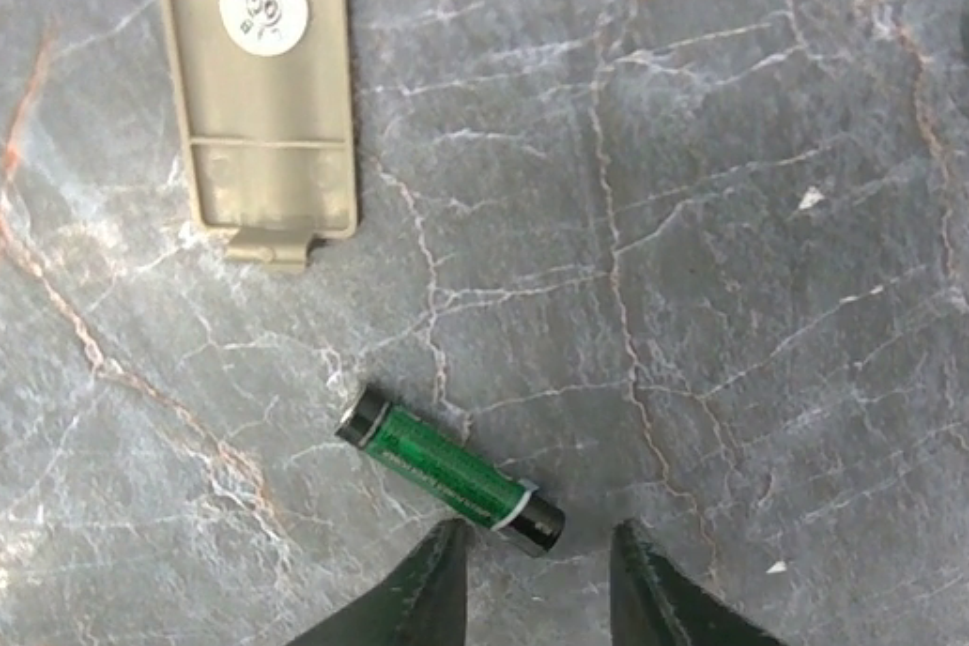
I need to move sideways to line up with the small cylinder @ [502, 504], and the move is 0.6 centimetres to the left.
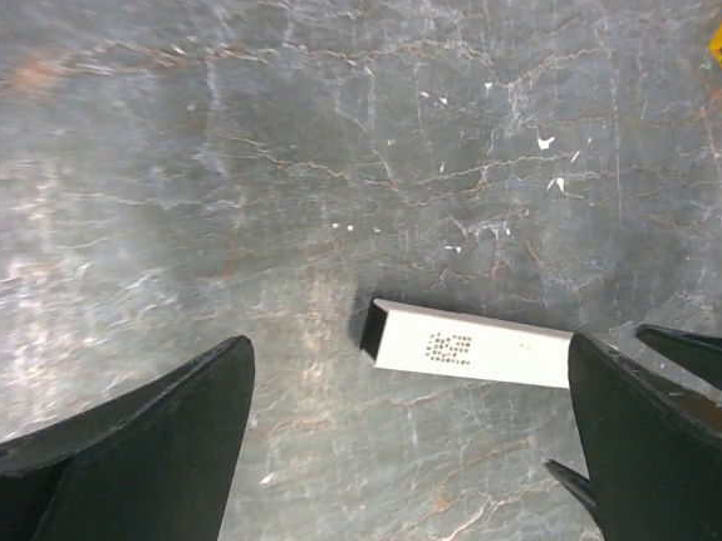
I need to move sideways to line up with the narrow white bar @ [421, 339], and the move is 0.4 centimetres to the right.
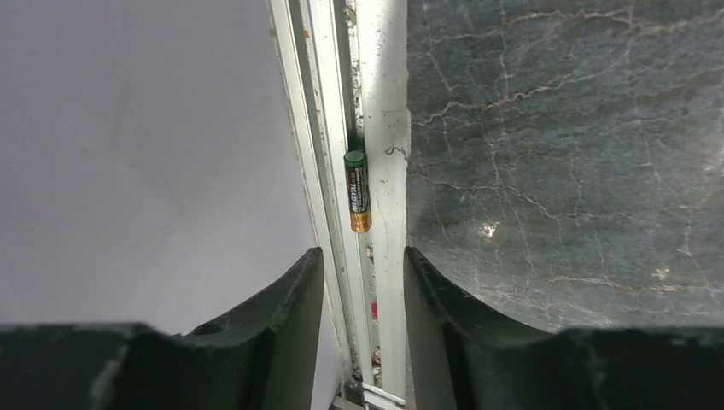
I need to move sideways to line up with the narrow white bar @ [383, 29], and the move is 0.7 centimetres to the right.
